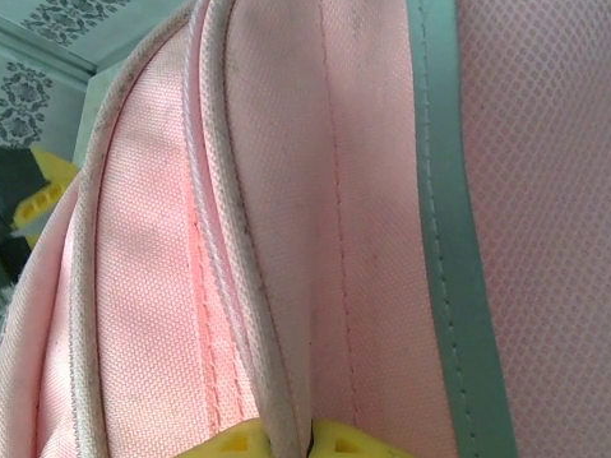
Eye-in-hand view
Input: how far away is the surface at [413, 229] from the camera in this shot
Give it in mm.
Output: 102 mm.
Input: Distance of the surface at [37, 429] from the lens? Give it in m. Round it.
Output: 0.12 m.
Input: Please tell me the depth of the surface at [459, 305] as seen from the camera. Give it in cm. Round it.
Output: 9 cm.
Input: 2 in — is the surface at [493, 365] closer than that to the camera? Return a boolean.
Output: False
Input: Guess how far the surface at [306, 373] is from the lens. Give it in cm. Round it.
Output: 8 cm.
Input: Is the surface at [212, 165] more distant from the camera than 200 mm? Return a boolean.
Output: False
